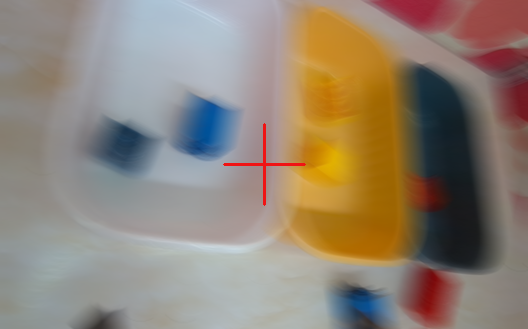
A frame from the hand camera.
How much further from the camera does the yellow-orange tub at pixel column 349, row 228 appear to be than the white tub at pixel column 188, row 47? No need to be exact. 3in
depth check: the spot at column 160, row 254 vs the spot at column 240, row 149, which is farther the spot at column 240, row 149
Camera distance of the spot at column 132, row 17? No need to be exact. 9in
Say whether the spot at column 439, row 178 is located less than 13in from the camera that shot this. nope
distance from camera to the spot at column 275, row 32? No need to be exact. 11in
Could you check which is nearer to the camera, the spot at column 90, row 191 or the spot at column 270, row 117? the spot at column 90, row 191
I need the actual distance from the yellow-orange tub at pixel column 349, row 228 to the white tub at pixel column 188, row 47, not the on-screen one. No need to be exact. 11in
